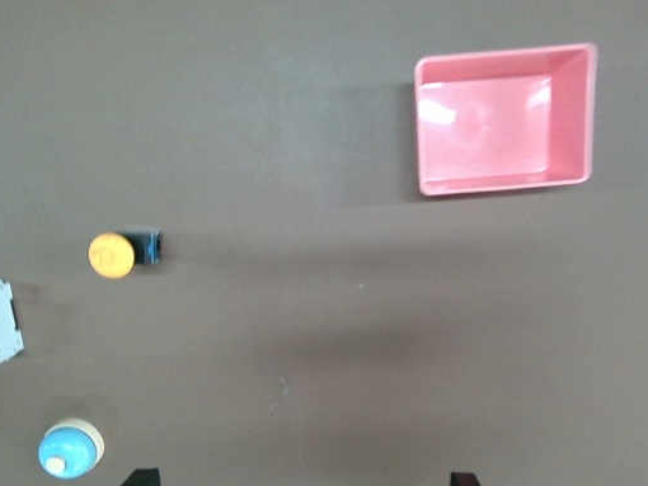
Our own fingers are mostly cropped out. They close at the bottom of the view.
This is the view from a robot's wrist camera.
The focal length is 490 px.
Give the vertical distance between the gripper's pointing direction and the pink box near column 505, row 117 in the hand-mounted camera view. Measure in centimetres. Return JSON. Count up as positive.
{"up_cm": 20.6}

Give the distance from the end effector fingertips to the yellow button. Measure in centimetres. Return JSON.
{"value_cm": 34.2}

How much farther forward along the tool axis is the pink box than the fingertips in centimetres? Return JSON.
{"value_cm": 33.6}

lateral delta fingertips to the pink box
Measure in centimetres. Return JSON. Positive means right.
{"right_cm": 17.2}

